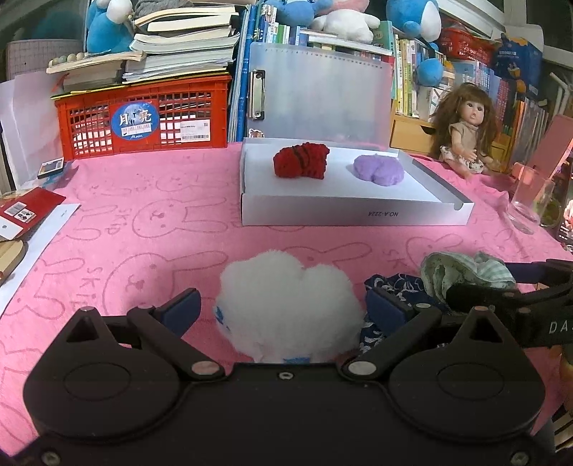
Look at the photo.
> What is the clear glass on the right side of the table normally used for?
Holding drinks
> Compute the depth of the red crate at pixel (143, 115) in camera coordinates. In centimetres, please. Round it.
I'd estimate 44 centimetres.
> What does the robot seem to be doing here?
It seems to be picking up soft items from the pink-covered table and putting them in the white tray.
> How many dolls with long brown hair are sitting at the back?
There is one doll with long brown hair.
